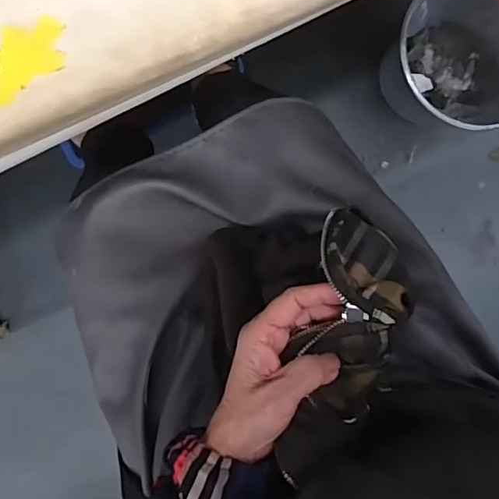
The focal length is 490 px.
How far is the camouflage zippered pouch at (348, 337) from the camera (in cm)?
33.9
